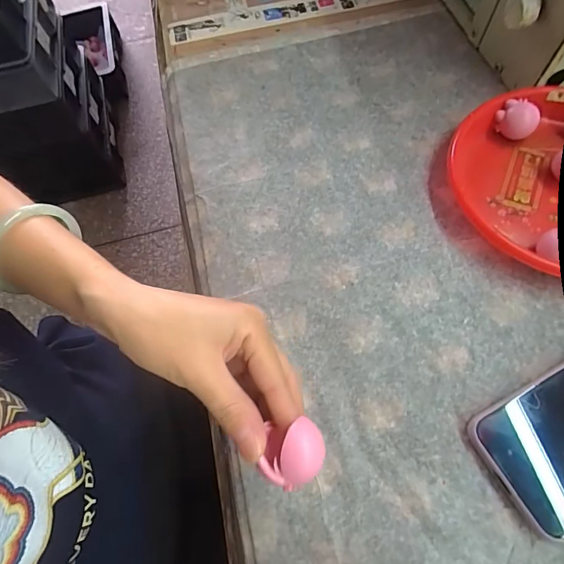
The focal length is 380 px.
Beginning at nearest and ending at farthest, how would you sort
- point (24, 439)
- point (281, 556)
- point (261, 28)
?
point (24, 439), point (281, 556), point (261, 28)

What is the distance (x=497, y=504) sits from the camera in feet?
0.759

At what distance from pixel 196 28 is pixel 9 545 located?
479mm

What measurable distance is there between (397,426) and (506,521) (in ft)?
0.261

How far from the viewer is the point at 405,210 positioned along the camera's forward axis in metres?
0.316

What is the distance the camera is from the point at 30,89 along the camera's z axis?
951mm

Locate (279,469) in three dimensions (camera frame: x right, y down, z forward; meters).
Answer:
(-0.001, 0.091, 0.183)

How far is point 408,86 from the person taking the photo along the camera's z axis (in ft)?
1.211

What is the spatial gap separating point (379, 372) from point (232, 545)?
5.81 inches

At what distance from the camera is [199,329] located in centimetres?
19.0

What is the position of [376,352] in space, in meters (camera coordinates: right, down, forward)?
(0.068, 0.051, 0.270)

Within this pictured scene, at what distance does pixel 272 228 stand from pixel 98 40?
1.874 metres

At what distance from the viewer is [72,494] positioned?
222 millimetres

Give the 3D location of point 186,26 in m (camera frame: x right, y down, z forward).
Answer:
(-0.107, -0.288, 0.424)

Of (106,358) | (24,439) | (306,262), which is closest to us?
(24,439)

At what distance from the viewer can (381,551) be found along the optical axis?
8.82 inches

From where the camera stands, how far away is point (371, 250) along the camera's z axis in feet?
0.990

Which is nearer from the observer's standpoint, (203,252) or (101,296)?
(101,296)

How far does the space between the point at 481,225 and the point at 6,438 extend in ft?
1.065

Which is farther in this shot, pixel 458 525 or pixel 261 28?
pixel 261 28

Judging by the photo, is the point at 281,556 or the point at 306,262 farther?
the point at 306,262

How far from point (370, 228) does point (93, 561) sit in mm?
332

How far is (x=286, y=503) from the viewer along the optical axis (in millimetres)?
235
